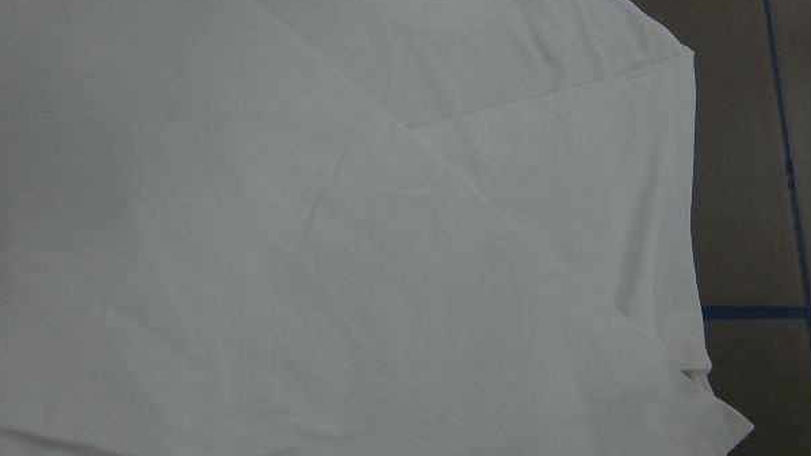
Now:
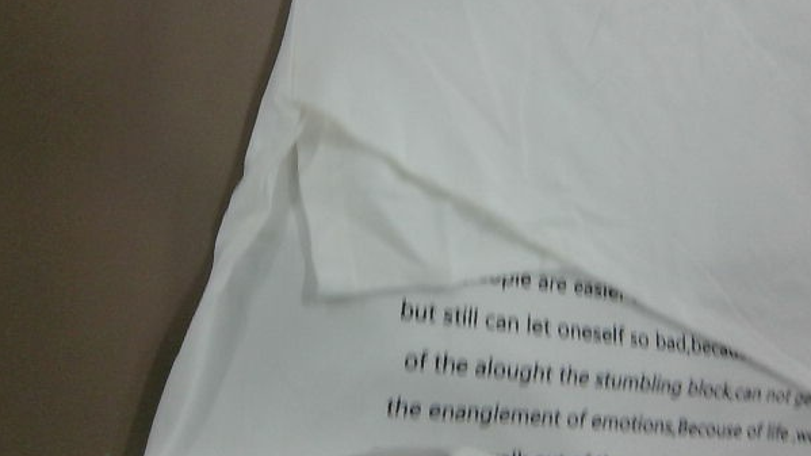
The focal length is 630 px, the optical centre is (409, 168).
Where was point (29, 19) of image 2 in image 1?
out of view
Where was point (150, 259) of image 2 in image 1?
out of view
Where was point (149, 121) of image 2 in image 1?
out of view
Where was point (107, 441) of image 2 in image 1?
out of view
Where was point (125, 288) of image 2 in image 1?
out of view
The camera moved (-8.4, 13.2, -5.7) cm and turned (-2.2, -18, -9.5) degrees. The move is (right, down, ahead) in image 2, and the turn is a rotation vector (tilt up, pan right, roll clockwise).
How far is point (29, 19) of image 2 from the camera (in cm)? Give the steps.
Same point in image 1: out of view, so can't triangulate
Depth ≈ 27.6 cm
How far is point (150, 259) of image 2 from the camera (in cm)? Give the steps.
Same point in image 1: out of view, so can't triangulate
Depth ≈ 27.7 cm
